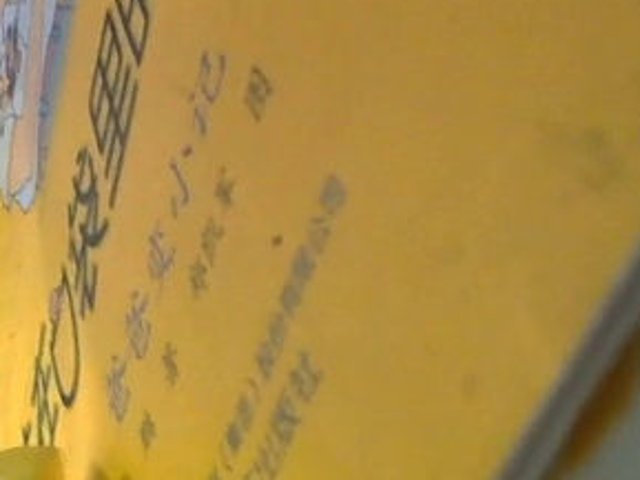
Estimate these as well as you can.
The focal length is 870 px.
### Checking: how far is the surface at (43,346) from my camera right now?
0.113 metres

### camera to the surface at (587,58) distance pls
0.042 metres

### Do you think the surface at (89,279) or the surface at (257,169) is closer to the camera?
the surface at (257,169)

